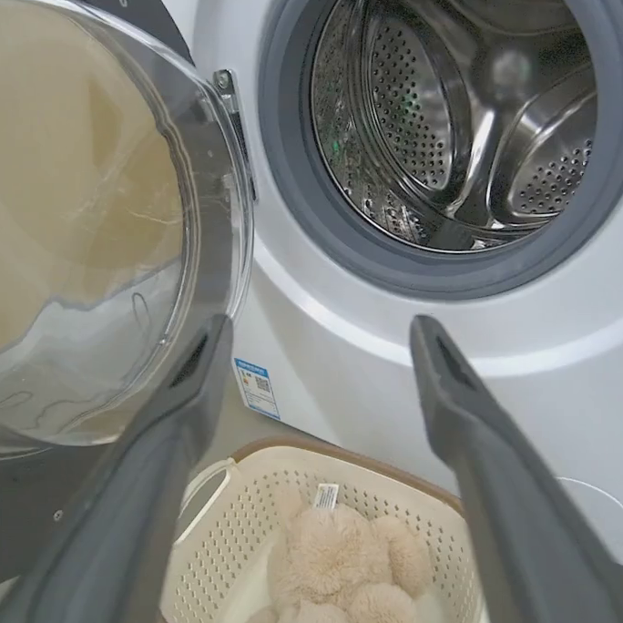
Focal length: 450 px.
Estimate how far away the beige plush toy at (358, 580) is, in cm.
47.9
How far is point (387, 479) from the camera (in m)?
0.492
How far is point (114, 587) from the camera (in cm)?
5.6
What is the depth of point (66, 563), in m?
0.056
